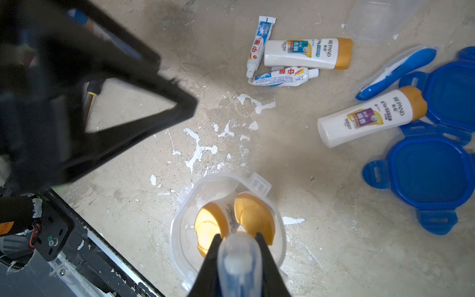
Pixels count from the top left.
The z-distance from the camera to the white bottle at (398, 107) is 0.202 m.
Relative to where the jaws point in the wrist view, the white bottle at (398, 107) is 0.038 m up.
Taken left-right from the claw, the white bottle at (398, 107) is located 0.195 m right.
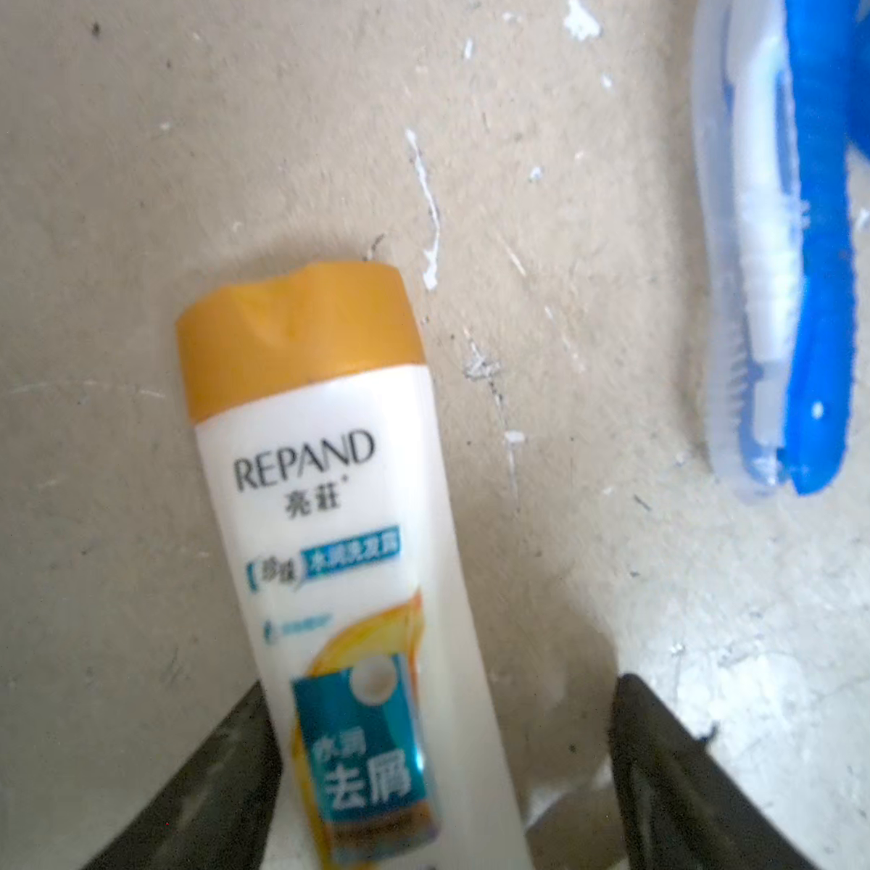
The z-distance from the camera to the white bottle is 0.075 m.
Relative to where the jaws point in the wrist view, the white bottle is 0.062 m up.
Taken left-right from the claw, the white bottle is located 0.022 m left.
